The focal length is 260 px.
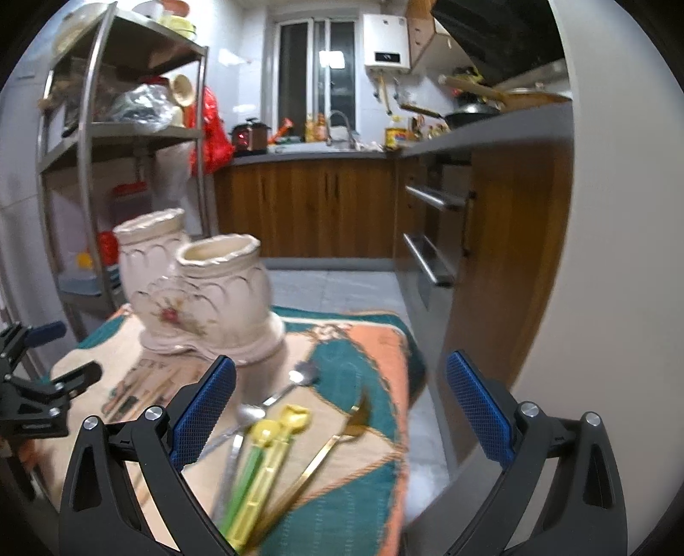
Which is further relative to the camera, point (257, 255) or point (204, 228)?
point (204, 228)

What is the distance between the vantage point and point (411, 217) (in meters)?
1.160

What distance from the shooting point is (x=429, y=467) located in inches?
21.85

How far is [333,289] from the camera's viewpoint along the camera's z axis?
155.0 cm

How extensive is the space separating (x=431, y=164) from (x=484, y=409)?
2.928ft

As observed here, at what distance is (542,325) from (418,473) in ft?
2.005

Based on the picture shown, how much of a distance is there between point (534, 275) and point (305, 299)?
1244 millimetres

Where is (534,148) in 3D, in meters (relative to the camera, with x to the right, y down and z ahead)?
(0.268, -0.189, 0.261)

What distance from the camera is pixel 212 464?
142mm

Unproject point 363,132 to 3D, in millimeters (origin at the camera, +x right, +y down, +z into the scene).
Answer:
(158, -1188, 1849)

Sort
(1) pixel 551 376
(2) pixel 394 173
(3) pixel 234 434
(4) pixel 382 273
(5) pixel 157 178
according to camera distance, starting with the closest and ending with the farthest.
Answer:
(1) pixel 551 376
(3) pixel 234 434
(5) pixel 157 178
(2) pixel 394 173
(4) pixel 382 273

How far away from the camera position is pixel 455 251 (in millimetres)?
629

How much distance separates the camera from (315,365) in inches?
9.60

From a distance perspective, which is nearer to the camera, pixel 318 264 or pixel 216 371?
pixel 216 371

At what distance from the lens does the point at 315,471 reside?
14.6 centimetres

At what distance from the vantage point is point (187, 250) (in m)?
0.220

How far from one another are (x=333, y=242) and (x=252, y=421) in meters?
1.554

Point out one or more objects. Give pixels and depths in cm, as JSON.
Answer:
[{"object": "white ceramic utensil holder", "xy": [201, 286], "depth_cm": 19.4}, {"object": "steel spoon", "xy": [274, 398], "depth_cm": 21.1}, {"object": "gold spoon", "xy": [337, 441], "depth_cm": 17.1}, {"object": "counter", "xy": [492, 128], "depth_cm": 33.1}]
